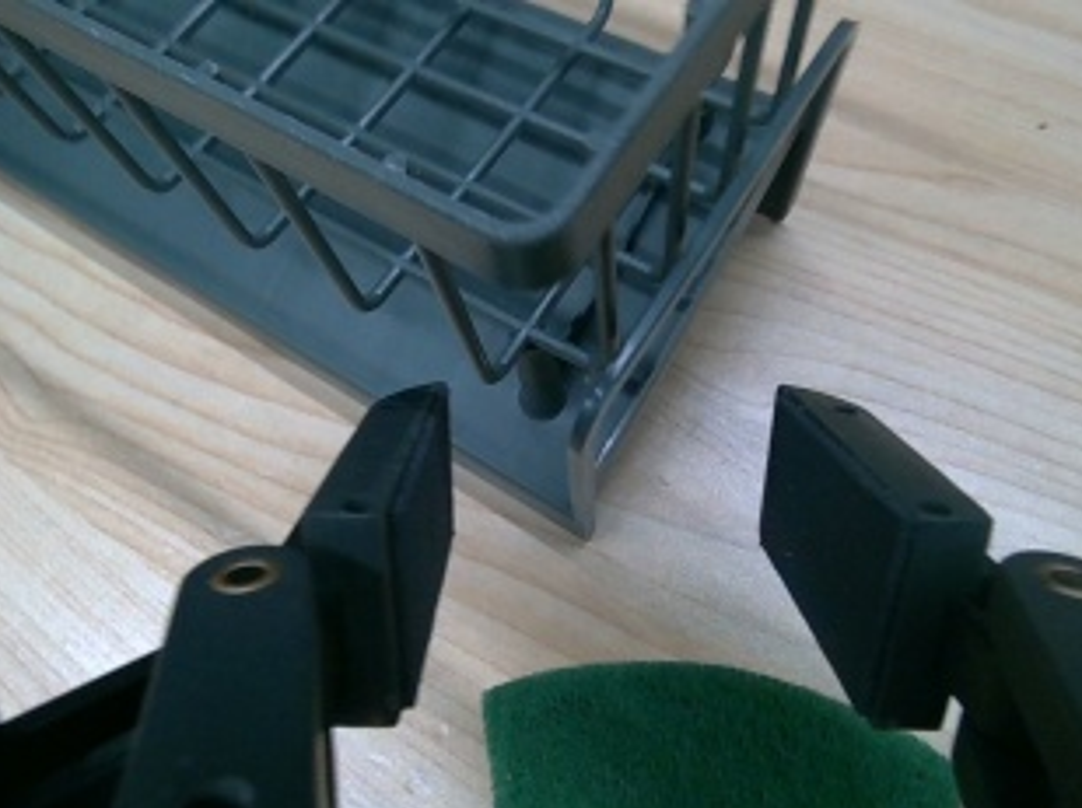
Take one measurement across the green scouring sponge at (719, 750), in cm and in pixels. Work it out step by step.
True span: about 5.7 cm
Edges: (488, 750), (929, 750)
Span in pixels = 929 - 488 = 441 px
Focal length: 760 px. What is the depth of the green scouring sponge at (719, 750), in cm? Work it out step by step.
Distance = focal length * true span / span in pixels = 760 * 5.7 / 441 = 9.8 cm
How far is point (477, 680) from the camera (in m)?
0.154
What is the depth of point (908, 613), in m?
0.071
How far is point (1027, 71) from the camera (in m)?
0.197
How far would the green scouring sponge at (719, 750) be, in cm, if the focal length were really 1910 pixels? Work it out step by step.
Distance = focal length * true span / span in pixels = 1910 * 5.7 / 441 = 24.7 cm
